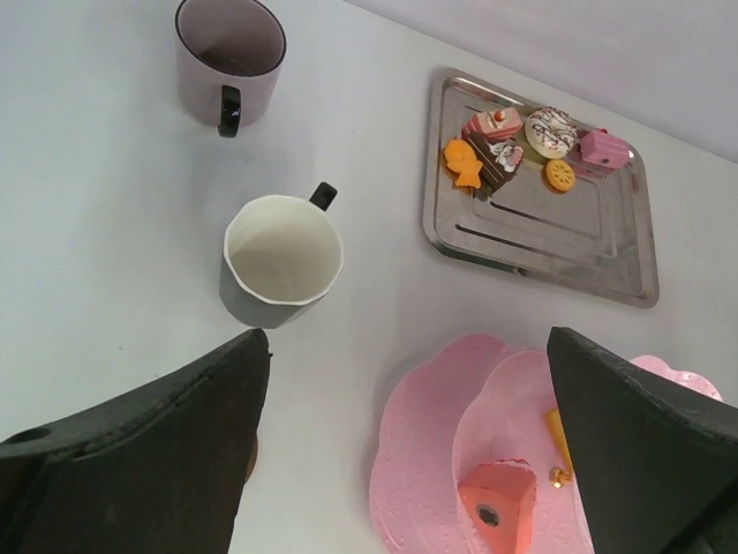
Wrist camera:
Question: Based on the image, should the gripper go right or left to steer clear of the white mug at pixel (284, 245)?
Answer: Right

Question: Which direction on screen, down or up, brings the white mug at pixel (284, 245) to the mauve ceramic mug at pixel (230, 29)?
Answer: Up

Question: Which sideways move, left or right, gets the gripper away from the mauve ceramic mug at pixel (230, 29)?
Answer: Right

